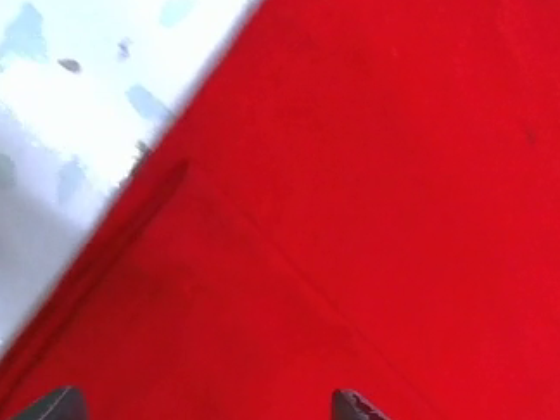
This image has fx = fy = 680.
(1) Right or left: which way would the red cloth at 460,190 need to move to be horizontally centred in the frame?
Solution: left
(2) Say the robot moves its gripper 200 millimetres forward in the direction it's pointing. Would the fingertips end up past where they'd be level with the red cloth at 460,190? Write 1 for yes and 0 for no.
Solution: 1
